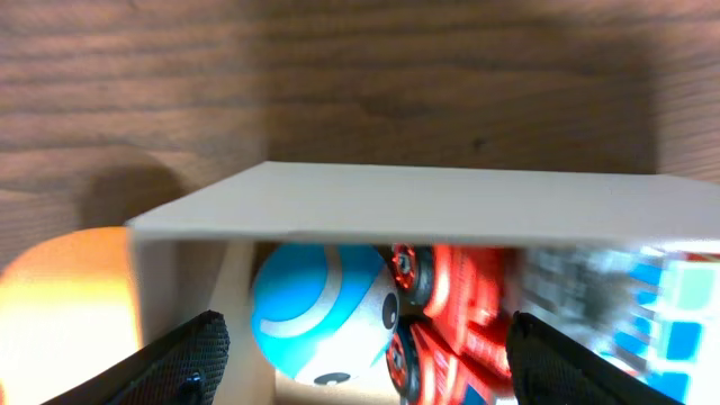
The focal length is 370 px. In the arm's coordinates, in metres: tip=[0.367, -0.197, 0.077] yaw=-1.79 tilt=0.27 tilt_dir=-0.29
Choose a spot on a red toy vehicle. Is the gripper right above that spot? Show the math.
Red toy vehicle: pixel (448, 285)
Spot straight below the gripper: (358, 293)
Offset right in the picture ≈ 0.034 m
Offset up in the picture ≈ -0.004 m
Picture right, in the arm's axes = (cos(yaw), sin(yaw)) = (cos(-1.79), sin(-1.79)) = (-0.217, -0.976)
Picture up, in the arm's axes = (-sin(yaw), cos(yaw)) = (0.976, -0.217)
Move = offset right × picture right + offset up × picture up = 0.034 × (-0.217, -0.976) + (-0.004) × (0.976, -0.217) = (-0.011, -0.032) m
Target = tip + move = (0.367, -0.197) + (-0.011, -0.032) = (0.356, -0.229) m
Distance to move = √((-0.011)² + (-0.032)²) = 0.034 m
Lined up (within 0.02 m)? 0.034 ≥ 0.02, so no
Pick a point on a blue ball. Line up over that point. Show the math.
Blue ball: pixel (326, 305)
Spot straight below the gripper: (358, 293)
Offset right in the picture ≈ -0.010 m
Offset up in the picture ≈ -0.003 m
Picture right, in the arm's axes = (cos(yaw), sin(yaw)) = (cos(-1.79), sin(-1.79)) = (-0.217, -0.976)
Picture up, in the arm's axes = (-sin(yaw), cos(yaw)) = (0.976, -0.217)
Move = offset right × picture right + offset up × picture up = -0.010 × (-0.217, -0.976) + (-0.003) × (0.976, -0.217) = (-0.001, 0.010) m
Target = tip + move = (0.367, -0.197) + (-0.001, 0.010) = (0.366, -0.187) m
Distance to move = √((-0.001)² + 0.010²) = 0.010 m
Already lined up (within 0.02 m)? 0.010 < 0.02, so yes
